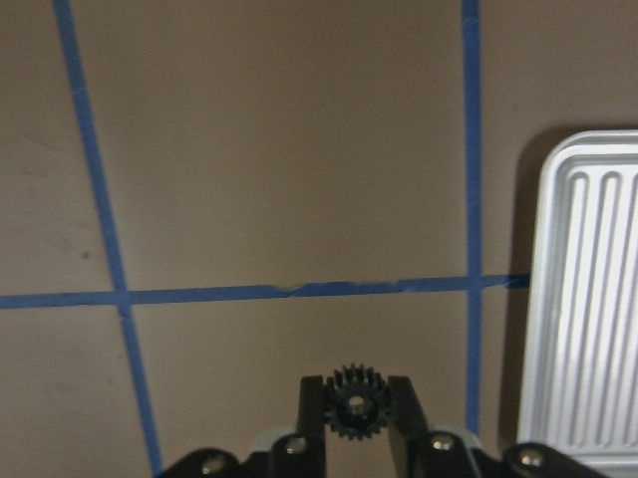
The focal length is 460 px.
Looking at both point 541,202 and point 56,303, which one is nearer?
point 541,202

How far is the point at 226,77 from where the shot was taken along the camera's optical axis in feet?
0.916

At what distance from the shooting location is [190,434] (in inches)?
13.76

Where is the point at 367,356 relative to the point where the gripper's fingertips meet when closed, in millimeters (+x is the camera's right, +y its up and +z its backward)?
(21, -25, -169)

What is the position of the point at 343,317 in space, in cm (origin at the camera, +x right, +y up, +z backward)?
(1.5, -5.4, -32.1)

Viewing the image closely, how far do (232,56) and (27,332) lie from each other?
0.789 ft

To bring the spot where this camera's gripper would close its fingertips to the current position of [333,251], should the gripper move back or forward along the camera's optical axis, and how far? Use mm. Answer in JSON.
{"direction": "forward", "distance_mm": 148}

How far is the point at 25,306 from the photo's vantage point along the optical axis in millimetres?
323

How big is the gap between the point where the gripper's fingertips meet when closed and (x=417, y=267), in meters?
0.163

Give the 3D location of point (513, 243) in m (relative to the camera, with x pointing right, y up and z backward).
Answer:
(0.127, -0.003, -0.304)

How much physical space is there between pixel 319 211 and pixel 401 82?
0.307 ft

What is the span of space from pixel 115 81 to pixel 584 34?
0.280m

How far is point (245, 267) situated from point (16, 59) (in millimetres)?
188

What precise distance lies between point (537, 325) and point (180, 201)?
25.4 cm

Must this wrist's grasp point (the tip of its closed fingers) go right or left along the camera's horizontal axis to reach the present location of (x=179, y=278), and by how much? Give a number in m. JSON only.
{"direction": "left", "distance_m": 0.108}

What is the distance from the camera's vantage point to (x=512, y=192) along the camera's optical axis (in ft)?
0.969

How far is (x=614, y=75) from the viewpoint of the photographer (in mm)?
275

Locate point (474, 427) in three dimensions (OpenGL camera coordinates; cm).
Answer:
(11.3, -14.0, -34.3)

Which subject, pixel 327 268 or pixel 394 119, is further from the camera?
pixel 327 268

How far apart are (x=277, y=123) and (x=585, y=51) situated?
0.187m

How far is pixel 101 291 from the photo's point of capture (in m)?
0.319

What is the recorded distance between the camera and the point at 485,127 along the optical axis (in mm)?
285

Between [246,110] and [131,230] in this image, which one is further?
[131,230]

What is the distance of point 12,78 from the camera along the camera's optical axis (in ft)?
0.923

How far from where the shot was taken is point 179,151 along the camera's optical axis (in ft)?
0.957
